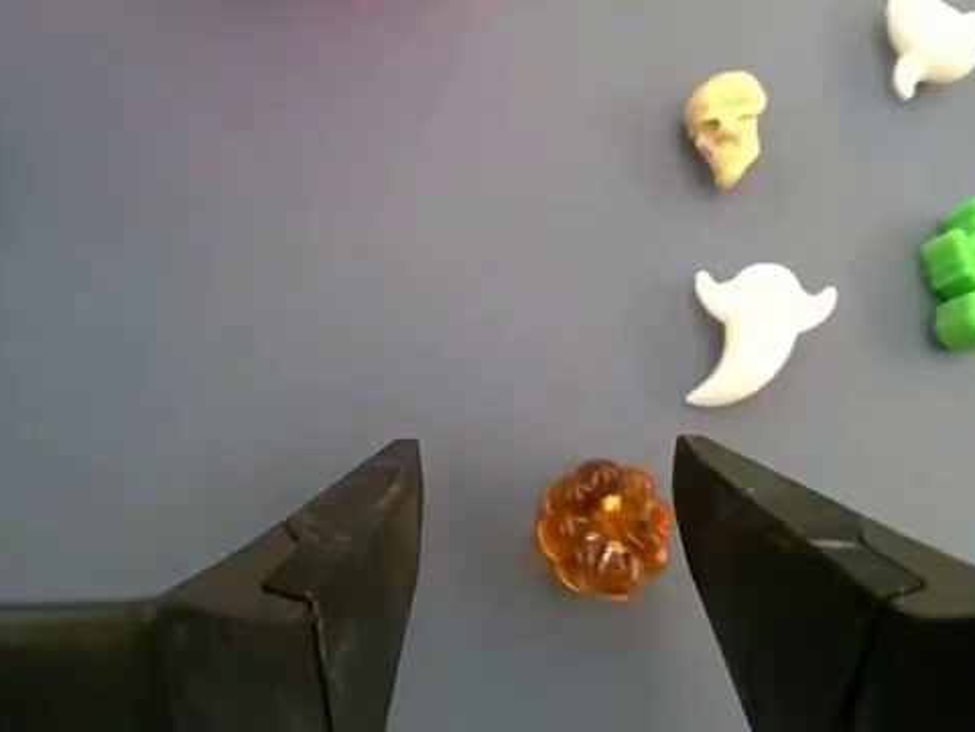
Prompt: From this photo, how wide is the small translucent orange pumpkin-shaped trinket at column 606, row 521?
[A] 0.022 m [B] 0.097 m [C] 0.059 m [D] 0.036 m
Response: [A]

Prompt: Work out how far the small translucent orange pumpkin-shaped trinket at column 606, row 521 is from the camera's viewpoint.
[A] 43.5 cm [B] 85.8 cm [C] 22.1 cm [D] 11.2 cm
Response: [D]

